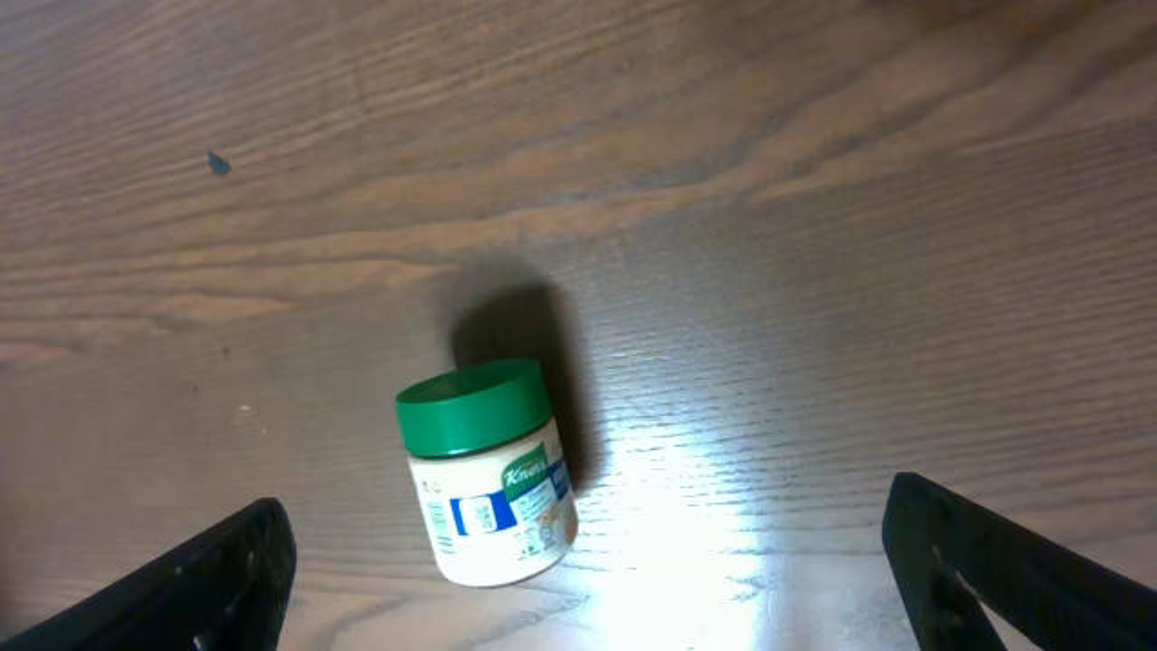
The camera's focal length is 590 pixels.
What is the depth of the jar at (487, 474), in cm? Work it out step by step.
True span ≈ 6.2 cm
Edge pixels: (418, 493), (563, 455)
Span in pixels = √((563 − 418)² + (493 − 455)²) = 150 px
Depth = focal length × true span / span in pixels = 590 × 6.2 / 150 = 24.4 cm
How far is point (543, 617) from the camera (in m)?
0.314
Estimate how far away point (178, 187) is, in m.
0.325
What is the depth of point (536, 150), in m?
0.265
